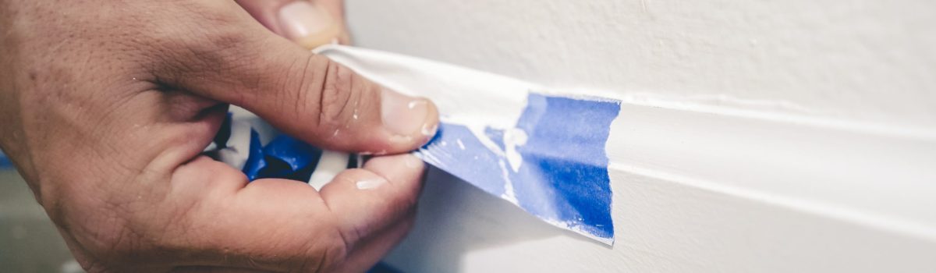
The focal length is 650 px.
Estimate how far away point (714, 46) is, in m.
0.17
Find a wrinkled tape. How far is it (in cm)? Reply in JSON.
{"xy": [469, 140], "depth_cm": 21.6}
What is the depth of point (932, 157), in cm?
14.4
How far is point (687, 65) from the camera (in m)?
0.18
